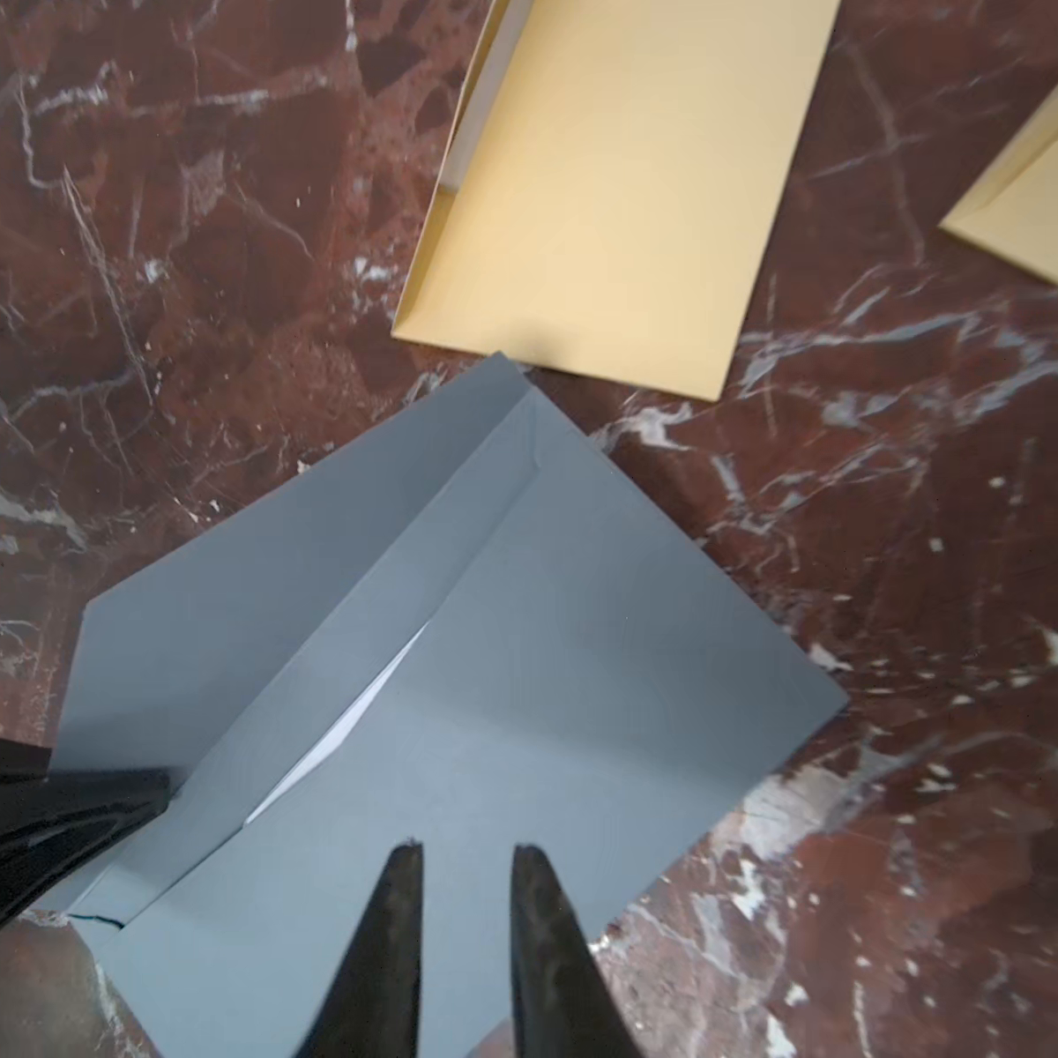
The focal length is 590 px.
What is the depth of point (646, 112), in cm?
18.2
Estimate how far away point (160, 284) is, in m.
0.257
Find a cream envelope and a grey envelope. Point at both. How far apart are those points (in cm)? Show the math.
Cream envelope: at (630, 108), depth ≈ 18.5 cm
Grey envelope: at (595, 696), depth ≈ 16.3 cm
Difference in the image plane ≈ 16.6 cm
Depth difference = 18.5 - 16.3 = 2.2 cm
Straight-line distance = sqrt(difference in the image plane^2 + depth difference^2) = sqrt(16.6^2 + 2.2^2) = 16.7 cm
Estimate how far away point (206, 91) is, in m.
0.261
